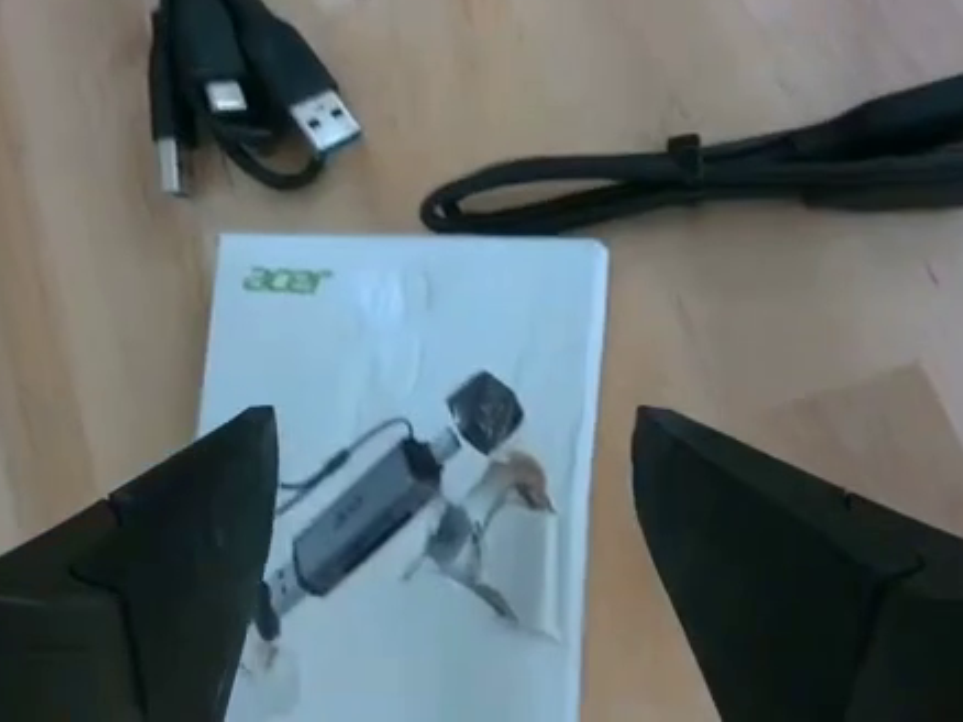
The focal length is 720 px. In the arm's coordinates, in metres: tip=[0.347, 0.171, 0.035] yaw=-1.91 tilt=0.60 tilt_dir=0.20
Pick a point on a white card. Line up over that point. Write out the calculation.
White card: at (401, 447)
Spot straight below the gripper: (508, 443)
Error right in the picture ≈ -0.021 m
Error up in the picture ≈ -0.001 m
Picture right, in the arm's axes = (cos(yaw), sin(yaw)) = (cos(-1.91), sin(-1.91)) = (-0.333, -0.943)
Picture up, in the arm's axes = (-sin(yaw), cos(yaw)) = (0.943, -0.333)
Move = error right · picture right + error up · picture up = -0.021 · (-0.333, -0.943) + (-0.001) · (0.943, -0.333) = (0.006, 0.020) m
Target = tip + move = (0.347, 0.171) + (0.006, 0.020) = (0.353, 0.191) m
Length of the move = √(0.006² + 0.020²) = 0.021 m
Lined up before moving (within 0.02 m)? 0.021 ≥ 0.02, so no
